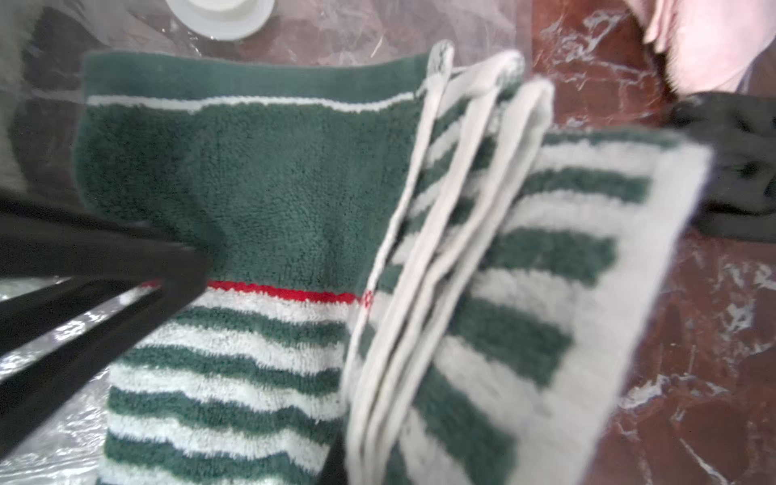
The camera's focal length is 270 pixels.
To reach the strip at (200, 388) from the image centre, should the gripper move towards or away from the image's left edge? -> towards
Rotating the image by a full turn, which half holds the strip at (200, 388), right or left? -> left
